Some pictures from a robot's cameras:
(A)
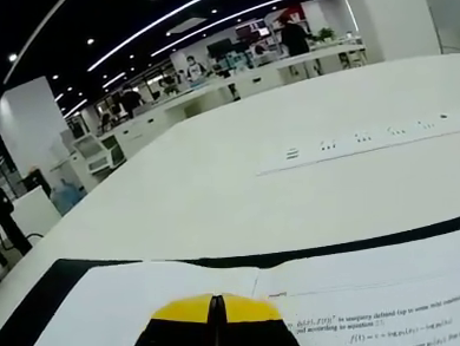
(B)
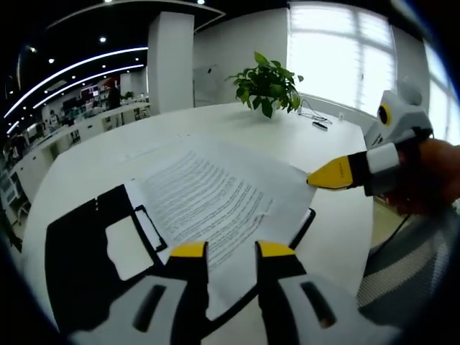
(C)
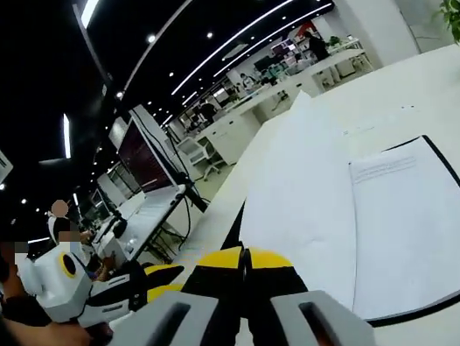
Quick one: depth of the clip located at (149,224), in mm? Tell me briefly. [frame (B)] 188 mm from the camera.
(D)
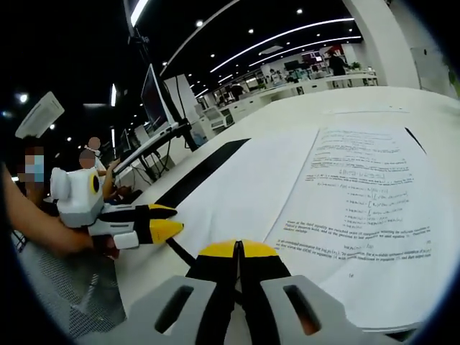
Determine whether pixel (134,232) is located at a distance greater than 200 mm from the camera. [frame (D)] no
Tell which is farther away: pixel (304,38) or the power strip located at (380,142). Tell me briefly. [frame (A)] Pixel (304,38).
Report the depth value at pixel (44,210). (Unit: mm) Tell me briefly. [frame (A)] Close to 1521 mm.
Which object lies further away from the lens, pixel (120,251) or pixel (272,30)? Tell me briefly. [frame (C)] Farther: pixel (272,30)
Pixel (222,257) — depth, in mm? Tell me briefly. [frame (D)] The depth is 82 mm.
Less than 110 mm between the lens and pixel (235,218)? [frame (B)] no
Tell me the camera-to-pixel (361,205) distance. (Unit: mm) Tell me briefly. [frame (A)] Roughly 157 mm.
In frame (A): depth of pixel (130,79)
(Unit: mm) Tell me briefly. It's 5303 mm away.
